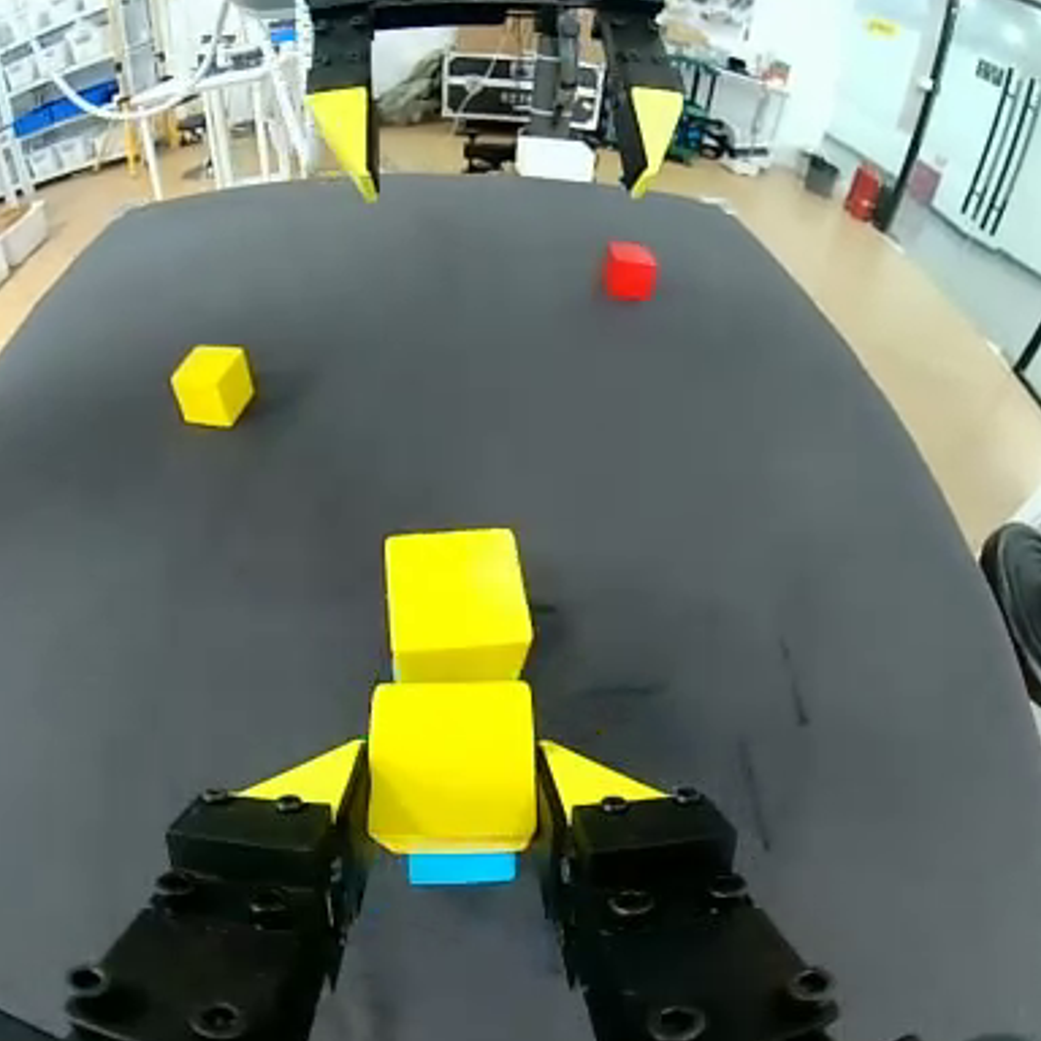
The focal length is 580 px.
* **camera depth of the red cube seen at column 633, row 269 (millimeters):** 352
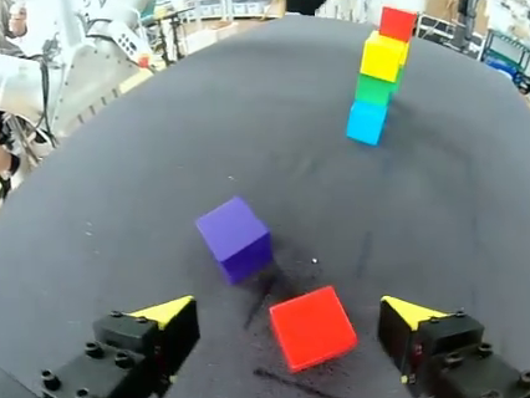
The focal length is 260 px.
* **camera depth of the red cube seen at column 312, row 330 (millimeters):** 102
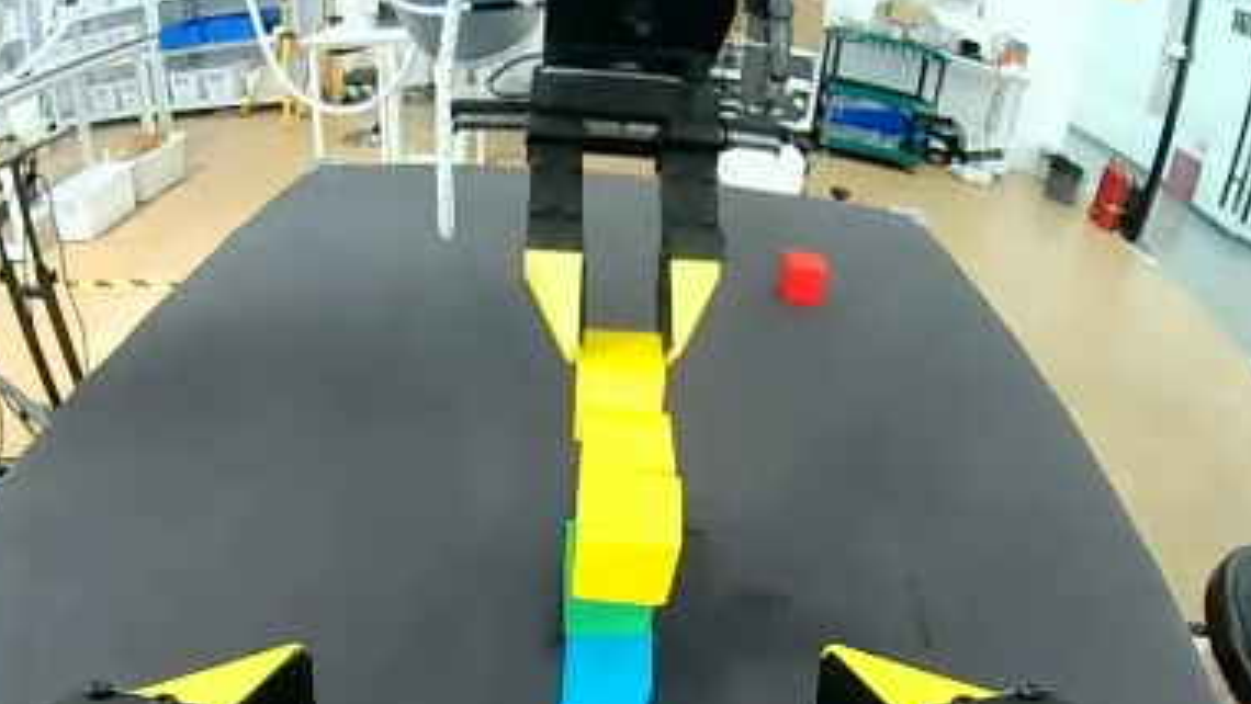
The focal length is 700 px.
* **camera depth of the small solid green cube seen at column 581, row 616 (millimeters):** 233
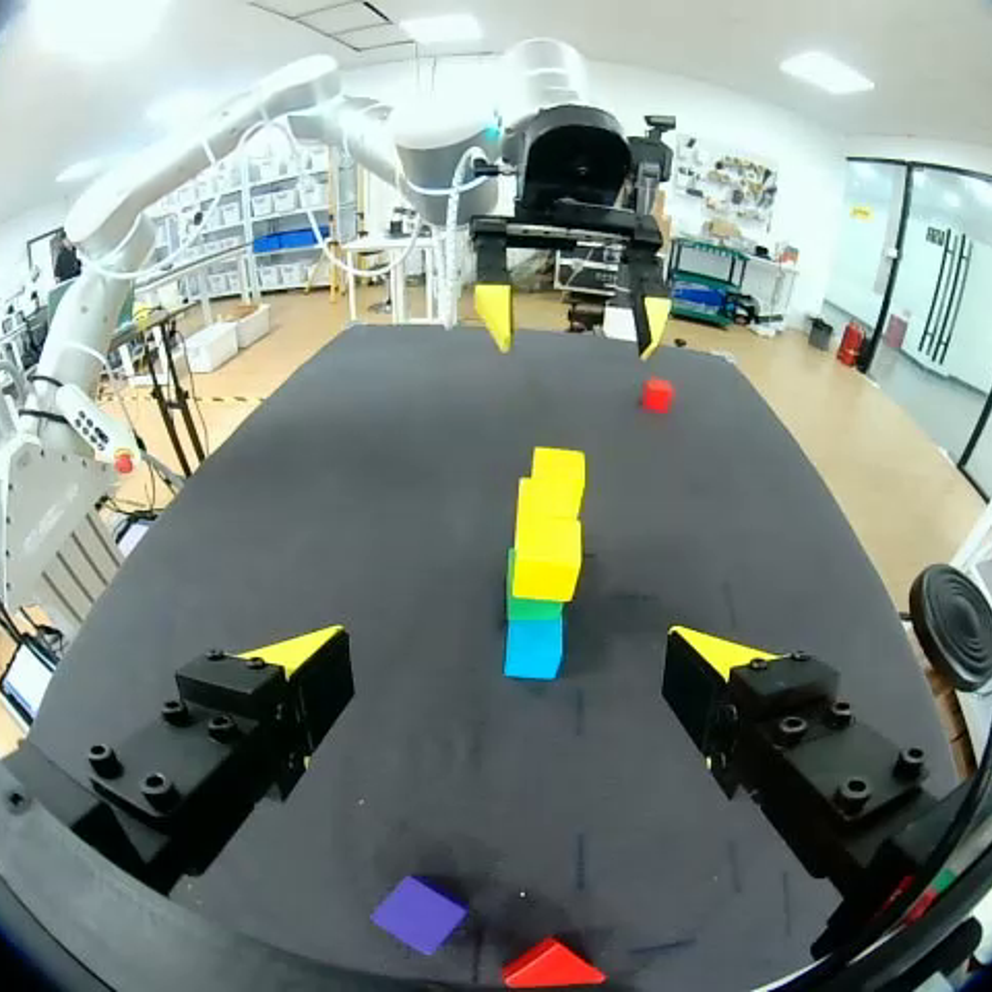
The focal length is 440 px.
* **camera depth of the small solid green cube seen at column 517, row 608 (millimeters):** 233
